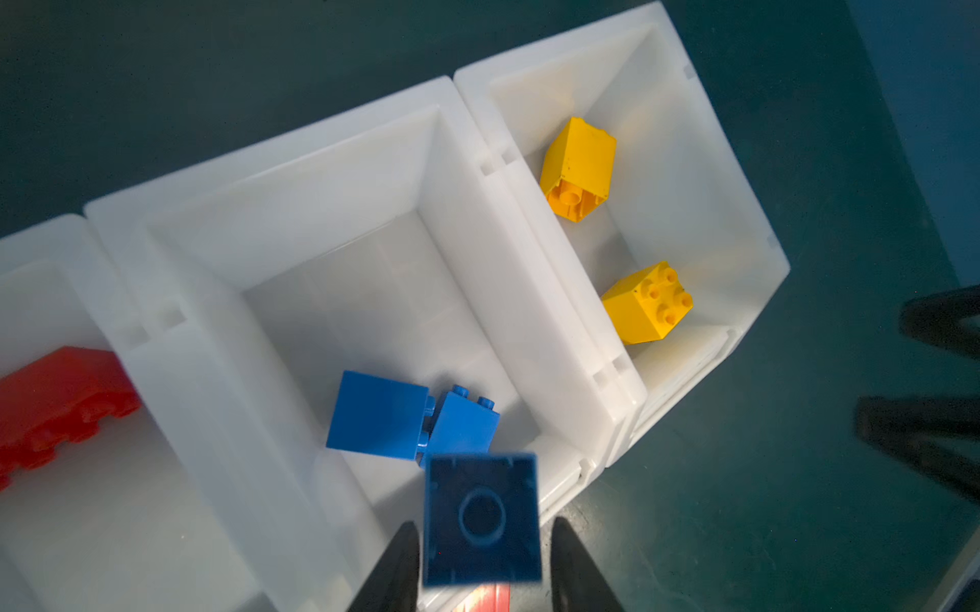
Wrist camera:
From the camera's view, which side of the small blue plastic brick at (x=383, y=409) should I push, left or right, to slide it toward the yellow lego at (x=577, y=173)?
Left.

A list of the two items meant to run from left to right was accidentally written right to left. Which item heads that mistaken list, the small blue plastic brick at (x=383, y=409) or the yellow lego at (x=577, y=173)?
The yellow lego.

